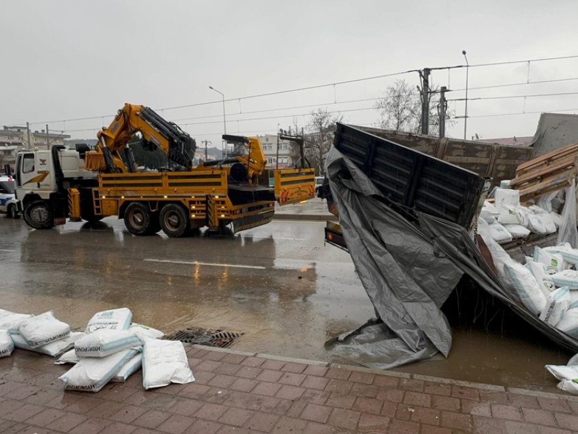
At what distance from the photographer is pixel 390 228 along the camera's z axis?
4511mm

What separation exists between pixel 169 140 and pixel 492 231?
8.88m

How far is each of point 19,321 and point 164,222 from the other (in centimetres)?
688

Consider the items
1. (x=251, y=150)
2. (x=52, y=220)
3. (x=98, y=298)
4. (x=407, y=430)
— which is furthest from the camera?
(x=52, y=220)

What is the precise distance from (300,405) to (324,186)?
126 inches

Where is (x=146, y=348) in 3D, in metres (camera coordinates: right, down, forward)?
(-1.24, 1.16, 3.93)

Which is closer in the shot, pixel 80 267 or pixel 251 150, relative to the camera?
pixel 80 267

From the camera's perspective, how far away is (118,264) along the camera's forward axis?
881 cm

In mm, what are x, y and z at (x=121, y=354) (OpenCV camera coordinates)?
(-1392, 1158, 3787)

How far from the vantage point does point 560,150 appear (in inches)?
264

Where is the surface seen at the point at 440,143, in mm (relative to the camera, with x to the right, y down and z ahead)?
(3292, -1597, 9178)

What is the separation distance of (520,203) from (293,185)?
6.13m

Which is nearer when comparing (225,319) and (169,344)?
(169,344)

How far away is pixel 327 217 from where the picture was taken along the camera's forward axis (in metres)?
14.4

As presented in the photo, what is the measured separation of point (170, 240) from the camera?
1135 centimetres

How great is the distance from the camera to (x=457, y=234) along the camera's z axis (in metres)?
4.05

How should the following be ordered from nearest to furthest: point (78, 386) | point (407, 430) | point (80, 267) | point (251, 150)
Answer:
point (407, 430) → point (78, 386) → point (80, 267) → point (251, 150)

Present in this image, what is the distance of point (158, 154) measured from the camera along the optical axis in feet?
44.6

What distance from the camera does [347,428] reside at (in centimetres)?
280

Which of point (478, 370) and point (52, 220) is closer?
point (478, 370)

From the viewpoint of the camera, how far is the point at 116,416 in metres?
3.14

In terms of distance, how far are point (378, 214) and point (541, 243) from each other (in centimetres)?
267

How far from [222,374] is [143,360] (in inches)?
27.2
